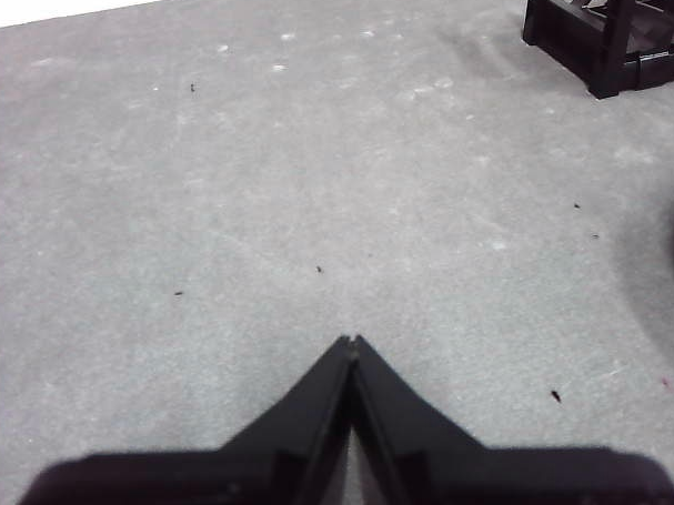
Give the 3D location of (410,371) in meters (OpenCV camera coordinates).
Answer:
(0.031, 0.050, 0.210)

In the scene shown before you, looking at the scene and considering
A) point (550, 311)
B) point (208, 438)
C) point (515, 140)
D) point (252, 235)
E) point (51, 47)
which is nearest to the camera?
point (208, 438)

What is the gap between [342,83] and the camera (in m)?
0.41

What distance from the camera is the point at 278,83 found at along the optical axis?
0.42 m

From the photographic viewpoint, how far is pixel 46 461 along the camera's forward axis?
19.8 cm

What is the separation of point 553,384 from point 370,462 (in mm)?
131

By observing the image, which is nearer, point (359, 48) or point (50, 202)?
point (50, 202)

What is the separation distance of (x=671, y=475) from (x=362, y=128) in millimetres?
268

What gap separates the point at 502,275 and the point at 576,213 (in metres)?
0.06

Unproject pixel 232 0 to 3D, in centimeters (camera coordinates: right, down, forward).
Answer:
(-12.3, -29.8, 60.2)

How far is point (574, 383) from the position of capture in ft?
0.65

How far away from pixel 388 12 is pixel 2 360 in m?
0.46

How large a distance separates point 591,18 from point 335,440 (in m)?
0.38

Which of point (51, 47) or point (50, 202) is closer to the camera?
point (50, 202)

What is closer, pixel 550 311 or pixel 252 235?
pixel 550 311

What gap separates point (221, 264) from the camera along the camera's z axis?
269mm

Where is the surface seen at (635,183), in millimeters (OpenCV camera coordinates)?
(169, -39, 282)

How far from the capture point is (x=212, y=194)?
0.32m

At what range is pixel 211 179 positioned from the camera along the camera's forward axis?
0.33 meters

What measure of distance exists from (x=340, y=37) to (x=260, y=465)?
488 millimetres

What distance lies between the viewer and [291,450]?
78mm

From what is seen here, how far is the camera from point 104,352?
0.23 metres

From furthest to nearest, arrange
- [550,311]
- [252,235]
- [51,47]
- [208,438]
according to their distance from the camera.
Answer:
[51,47]
[252,235]
[550,311]
[208,438]
